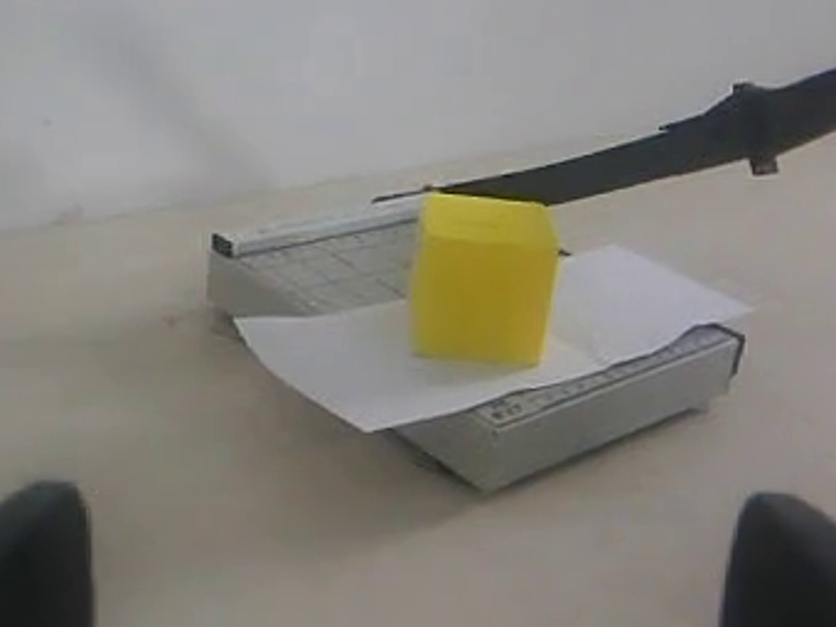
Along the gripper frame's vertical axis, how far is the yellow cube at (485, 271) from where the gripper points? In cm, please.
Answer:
Down by 10.6 cm
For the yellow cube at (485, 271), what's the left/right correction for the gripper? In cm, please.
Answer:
Right by 3.7 cm
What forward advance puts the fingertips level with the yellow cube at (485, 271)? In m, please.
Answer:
~0.403 m
